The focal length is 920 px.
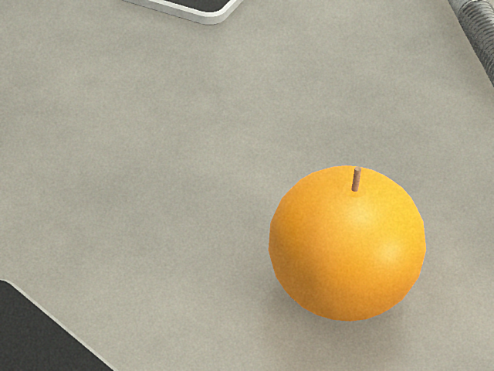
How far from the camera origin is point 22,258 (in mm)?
379

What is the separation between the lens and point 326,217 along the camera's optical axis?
0.329 m

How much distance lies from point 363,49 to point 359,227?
202mm

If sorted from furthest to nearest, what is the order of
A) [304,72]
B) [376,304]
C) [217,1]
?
[217,1] → [304,72] → [376,304]

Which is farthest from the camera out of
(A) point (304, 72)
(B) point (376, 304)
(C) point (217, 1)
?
(C) point (217, 1)

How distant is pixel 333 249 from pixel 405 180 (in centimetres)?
11.1

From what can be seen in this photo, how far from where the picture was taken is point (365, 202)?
33.1 centimetres

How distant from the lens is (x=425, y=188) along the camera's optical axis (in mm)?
421

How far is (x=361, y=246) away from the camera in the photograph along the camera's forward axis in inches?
12.78

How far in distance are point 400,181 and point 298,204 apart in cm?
10.1

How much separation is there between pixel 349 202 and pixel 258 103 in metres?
0.144

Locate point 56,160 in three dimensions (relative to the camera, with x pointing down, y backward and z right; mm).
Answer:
(-12, -426, -88)

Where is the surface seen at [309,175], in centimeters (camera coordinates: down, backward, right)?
(-0.4, -35.2, 2.4)

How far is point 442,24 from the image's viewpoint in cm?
52.7

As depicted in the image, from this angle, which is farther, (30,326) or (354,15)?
(354,15)

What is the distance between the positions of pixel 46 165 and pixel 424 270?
0.177 metres

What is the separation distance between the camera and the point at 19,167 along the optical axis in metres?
0.421

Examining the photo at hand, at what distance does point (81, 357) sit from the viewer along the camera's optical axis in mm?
333

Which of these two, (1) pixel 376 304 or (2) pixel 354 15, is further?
(2) pixel 354 15

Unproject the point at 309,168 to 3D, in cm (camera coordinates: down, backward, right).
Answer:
(-0.8, -42.8, 2.9)

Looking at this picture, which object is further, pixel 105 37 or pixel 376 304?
pixel 105 37

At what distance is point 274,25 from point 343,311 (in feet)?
0.751

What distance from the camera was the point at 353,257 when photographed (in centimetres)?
32.4
